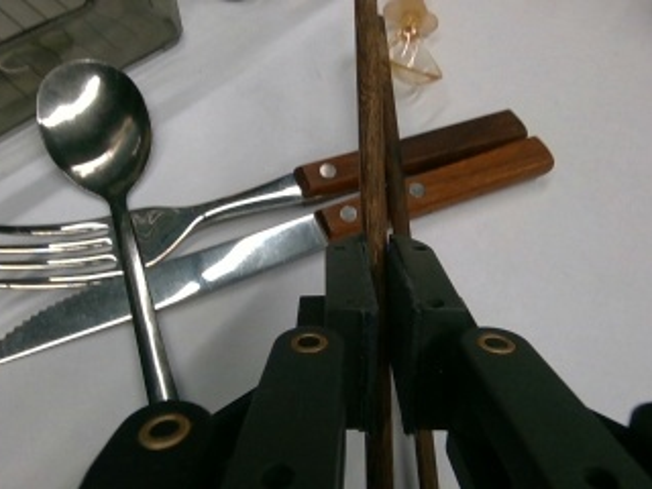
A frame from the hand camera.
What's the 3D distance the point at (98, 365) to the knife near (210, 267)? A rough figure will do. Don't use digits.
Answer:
four centimetres
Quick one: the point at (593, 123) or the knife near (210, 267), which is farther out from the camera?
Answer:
the point at (593, 123)
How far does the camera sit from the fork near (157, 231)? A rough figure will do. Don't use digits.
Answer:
fifteen centimetres
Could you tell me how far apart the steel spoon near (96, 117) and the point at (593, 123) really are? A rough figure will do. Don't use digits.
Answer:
twenty-one centimetres
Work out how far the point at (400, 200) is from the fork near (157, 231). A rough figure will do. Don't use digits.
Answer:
eight centimetres
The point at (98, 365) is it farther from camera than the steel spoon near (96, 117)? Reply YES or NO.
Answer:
NO
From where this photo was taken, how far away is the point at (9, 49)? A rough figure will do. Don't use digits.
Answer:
fourteen centimetres
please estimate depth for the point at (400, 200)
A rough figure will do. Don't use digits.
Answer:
fifteen centimetres
